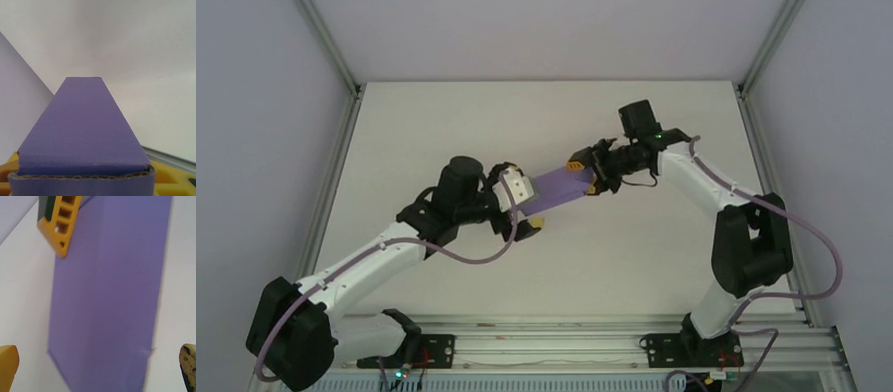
the box near column 83, row 125 alignment move from the gripper axis:
Left by 0.0 in, then up by 1.3 in
